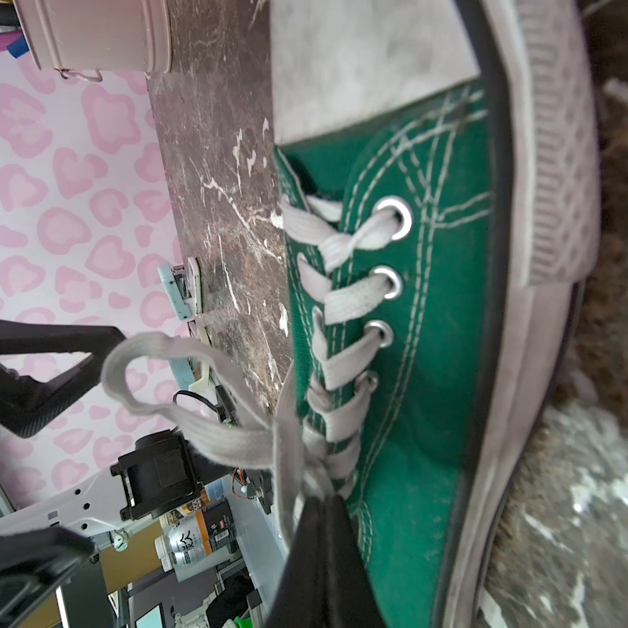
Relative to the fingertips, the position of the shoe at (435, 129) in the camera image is higher.
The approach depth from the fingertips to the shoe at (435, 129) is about 13 mm.
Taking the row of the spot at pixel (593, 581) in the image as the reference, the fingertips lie above it.
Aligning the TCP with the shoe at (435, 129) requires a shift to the right.
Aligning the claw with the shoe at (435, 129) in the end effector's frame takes 23 mm to the right and 87 mm up.
